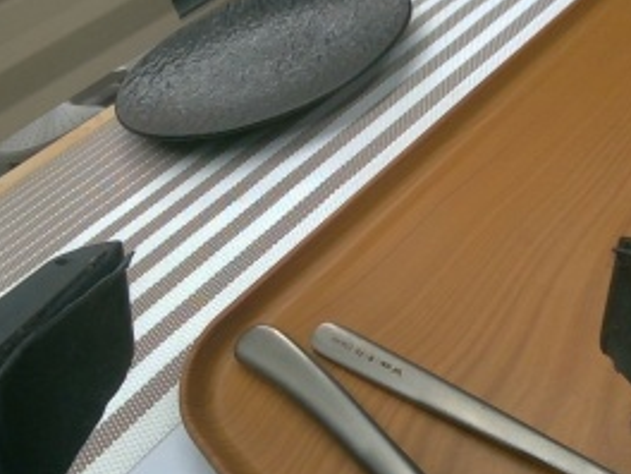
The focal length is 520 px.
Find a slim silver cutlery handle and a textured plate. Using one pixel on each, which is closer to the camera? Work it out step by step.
Slim silver cutlery handle: at (271, 355), depth ≈ 18.0 cm
Textured plate: at (256, 61), depth ≈ 36.5 cm
Comparison: 18.0 < 36.5
Closer to the camera: slim silver cutlery handle
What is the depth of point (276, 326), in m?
0.20
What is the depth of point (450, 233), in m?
0.20
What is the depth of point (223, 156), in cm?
30.1
